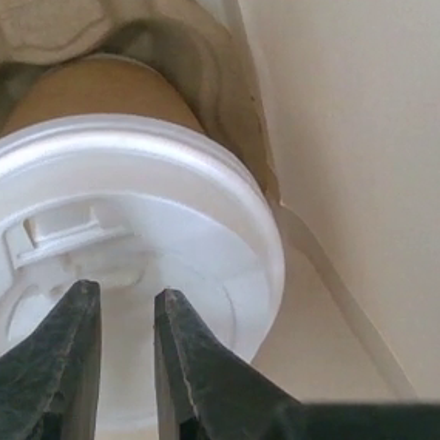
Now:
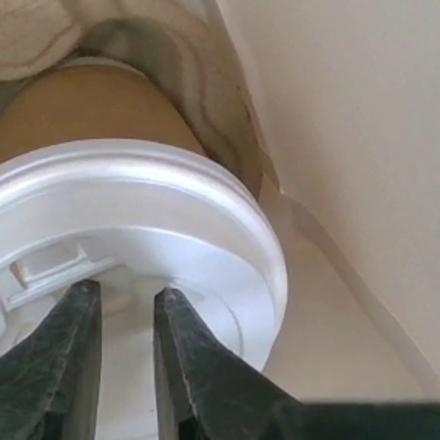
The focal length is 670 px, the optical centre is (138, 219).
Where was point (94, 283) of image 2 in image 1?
moved
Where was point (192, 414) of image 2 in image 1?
on the gripper
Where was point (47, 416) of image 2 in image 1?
on the gripper
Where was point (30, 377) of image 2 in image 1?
on the gripper
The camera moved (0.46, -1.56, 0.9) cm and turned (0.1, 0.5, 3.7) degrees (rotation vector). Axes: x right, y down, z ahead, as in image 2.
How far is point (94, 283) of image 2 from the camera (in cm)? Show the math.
Match in image 1: it moved, so can't triangulate
Estimated depth ≈ 14.7 cm
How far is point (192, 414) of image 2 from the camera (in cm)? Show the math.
Match in image 1: it moves with the camera, so can't triangulate
Estimated depth ≈ 7.8 cm
